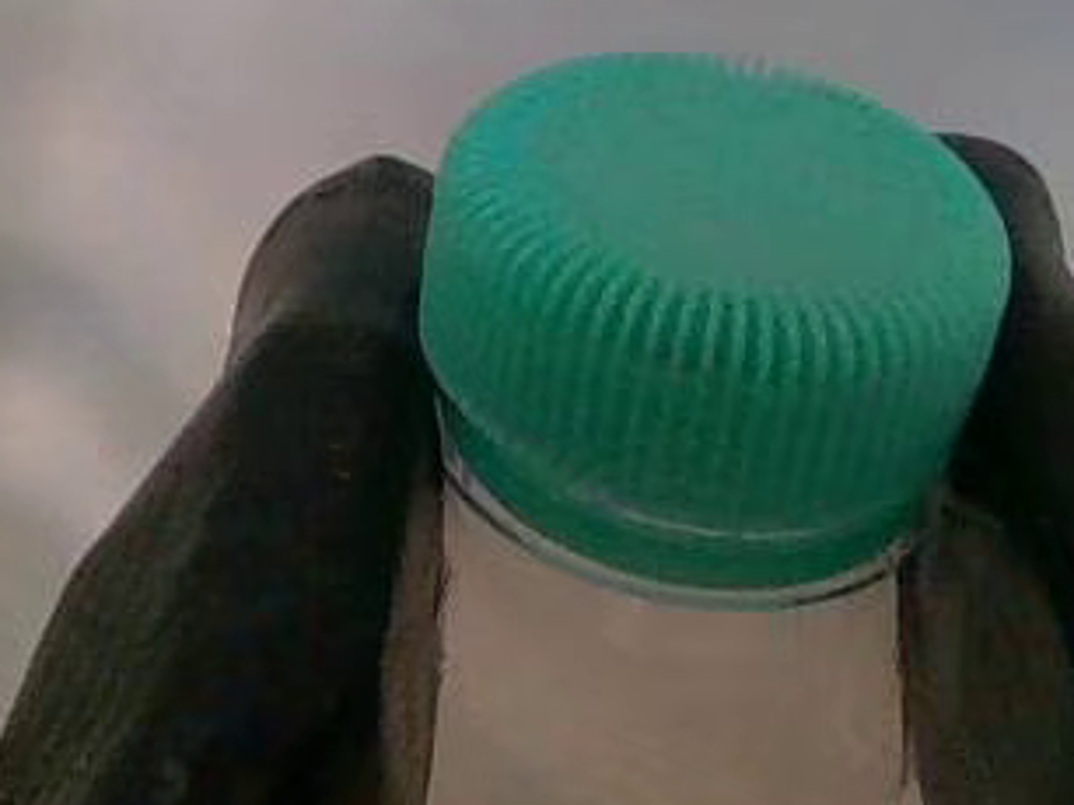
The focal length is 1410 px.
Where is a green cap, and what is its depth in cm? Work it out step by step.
Pixel: (711, 281)
Opposite edges: (425, 275), (980, 373)
Size in pixels = √((980 − 425)² + (373 − 275)²) = 564 px
Physical size ≈ 2.9 cm
Distance from the camera = focal length × physical size ÷ size in pixels = 1410 × 2.9 ÷ 564 = 7.2 cm
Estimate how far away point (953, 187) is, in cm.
7.8
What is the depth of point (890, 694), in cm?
8.1
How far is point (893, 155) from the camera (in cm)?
8.0
